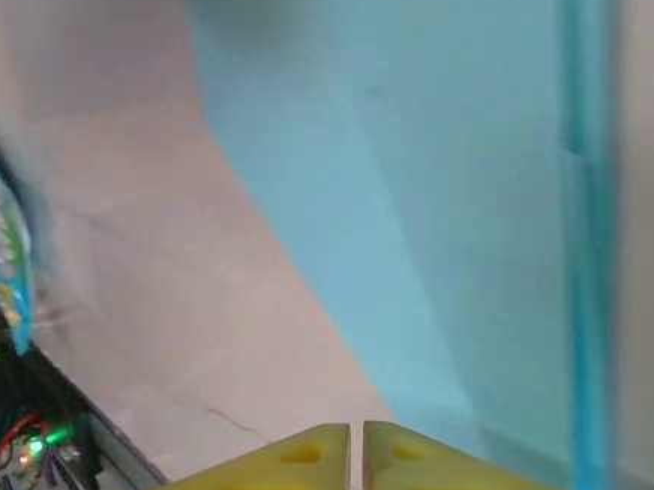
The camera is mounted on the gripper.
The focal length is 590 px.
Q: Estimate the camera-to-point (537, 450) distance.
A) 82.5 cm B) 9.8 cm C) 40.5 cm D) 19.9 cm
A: B
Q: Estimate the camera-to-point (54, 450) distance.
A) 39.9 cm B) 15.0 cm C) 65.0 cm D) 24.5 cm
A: A
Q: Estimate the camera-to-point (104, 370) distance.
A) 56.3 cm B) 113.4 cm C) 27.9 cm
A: C
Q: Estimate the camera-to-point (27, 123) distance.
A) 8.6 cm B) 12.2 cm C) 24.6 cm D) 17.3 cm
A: C
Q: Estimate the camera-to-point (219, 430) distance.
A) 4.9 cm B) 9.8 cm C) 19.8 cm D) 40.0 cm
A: C
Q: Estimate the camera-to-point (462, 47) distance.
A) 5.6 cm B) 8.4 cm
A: B
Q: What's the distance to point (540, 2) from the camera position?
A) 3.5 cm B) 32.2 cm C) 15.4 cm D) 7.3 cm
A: D
